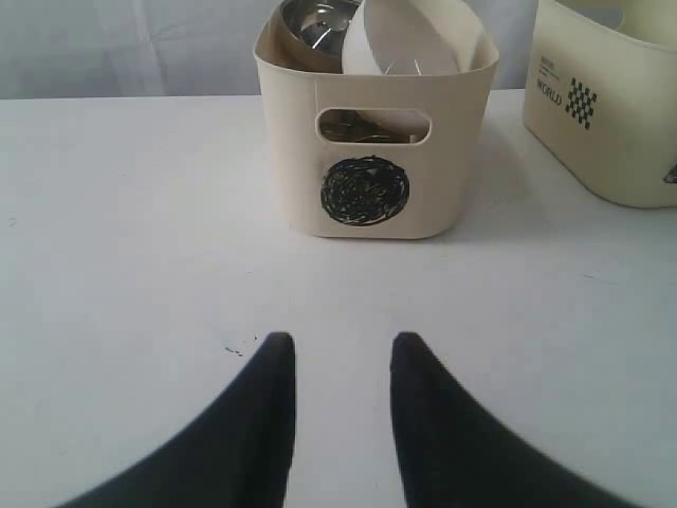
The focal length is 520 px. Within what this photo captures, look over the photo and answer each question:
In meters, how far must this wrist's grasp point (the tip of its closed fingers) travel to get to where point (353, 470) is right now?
0.173

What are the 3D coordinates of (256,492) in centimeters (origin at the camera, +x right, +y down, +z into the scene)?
(-1.1, 3.6, 7.2)

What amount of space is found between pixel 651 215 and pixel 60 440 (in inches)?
18.95

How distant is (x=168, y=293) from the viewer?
1.234 feet

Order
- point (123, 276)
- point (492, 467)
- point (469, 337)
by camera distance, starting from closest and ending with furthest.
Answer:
point (492, 467) → point (469, 337) → point (123, 276)

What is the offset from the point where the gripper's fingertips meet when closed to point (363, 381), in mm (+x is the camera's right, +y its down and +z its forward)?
(14, 59, 194)

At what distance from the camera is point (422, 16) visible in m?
0.413

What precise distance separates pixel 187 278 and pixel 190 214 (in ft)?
0.300

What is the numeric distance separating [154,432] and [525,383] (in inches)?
8.42

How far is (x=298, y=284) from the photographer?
38.6 centimetres

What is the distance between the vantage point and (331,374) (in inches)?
12.50

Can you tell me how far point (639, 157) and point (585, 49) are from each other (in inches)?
4.27

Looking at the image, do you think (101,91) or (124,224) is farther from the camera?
(101,91)

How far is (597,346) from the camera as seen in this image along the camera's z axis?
339mm

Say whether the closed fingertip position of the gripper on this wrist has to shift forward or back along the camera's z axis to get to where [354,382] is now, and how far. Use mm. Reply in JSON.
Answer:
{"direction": "forward", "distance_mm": 193}

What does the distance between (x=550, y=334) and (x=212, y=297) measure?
233 millimetres

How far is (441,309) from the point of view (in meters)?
0.366

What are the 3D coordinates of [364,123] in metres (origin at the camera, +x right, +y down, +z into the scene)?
(0.020, -0.078, 0.381)

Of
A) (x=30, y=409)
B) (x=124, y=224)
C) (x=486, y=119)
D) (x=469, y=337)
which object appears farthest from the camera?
(x=486, y=119)

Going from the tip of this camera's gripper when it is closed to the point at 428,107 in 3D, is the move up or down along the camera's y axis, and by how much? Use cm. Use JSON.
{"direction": "up", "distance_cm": 11.3}

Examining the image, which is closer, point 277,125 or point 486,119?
point 277,125

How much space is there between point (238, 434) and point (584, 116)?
1.613 ft

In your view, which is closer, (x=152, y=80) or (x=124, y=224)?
(x=124, y=224)

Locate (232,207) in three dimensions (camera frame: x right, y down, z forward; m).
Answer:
(-0.095, -0.020, 0.472)

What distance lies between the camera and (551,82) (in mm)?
533

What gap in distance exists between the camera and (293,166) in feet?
1.271

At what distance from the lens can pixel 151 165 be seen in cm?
53.8
